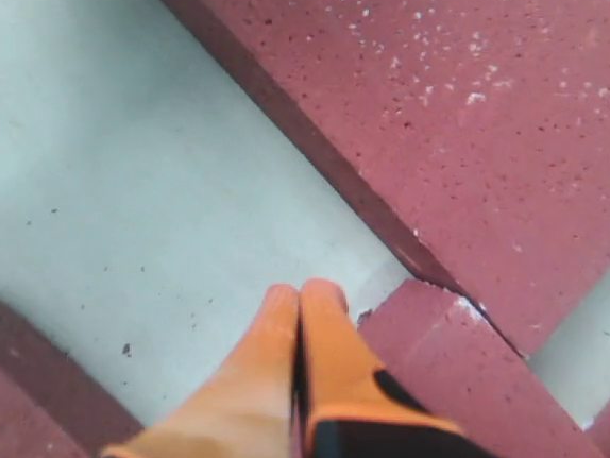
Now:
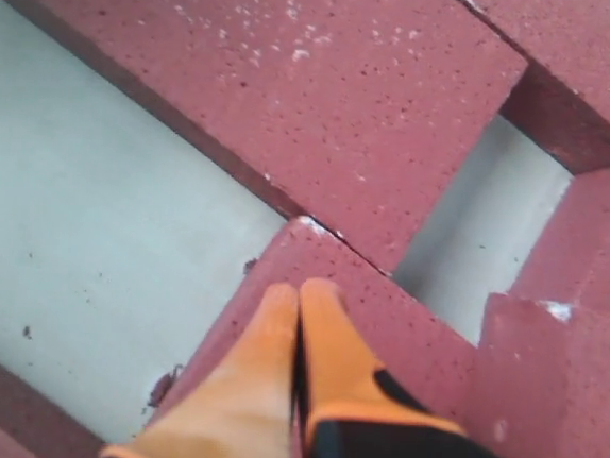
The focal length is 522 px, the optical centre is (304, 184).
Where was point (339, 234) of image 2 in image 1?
[482, 306]
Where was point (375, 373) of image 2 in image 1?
on the gripper
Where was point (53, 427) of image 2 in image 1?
out of view
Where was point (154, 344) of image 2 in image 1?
hidden
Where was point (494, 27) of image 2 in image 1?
out of view
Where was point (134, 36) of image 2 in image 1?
[300, 54]
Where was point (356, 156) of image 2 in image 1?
[516, 224]
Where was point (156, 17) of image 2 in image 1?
[327, 34]
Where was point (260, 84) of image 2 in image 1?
[426, 127]
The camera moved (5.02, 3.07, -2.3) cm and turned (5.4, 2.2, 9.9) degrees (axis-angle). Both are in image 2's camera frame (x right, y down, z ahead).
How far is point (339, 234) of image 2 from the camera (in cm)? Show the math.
Match in image 1: (482, 306)
Lens distortion: small
Without the rotation = (482, 306) rotated by (-5.4, -2.2, -9.9) degrees = (487, 325)
Shift in x = 487 − 339 = 148 px
Pixels from centre = 487 − 304 = 183 px
Depth = (focal length × move right − pixels from centre × move ahead) / shift = (522 × 5.02 − 183 × (-2.3)) / 148 = (2620.44 − (-420.9)) / 148 = 3041.34 / 148 = 20.5 cm
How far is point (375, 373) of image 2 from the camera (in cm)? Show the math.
Match in image 1: it moves with the camera, so can't triangulate
Estimated depth ≈ 8.0 cm
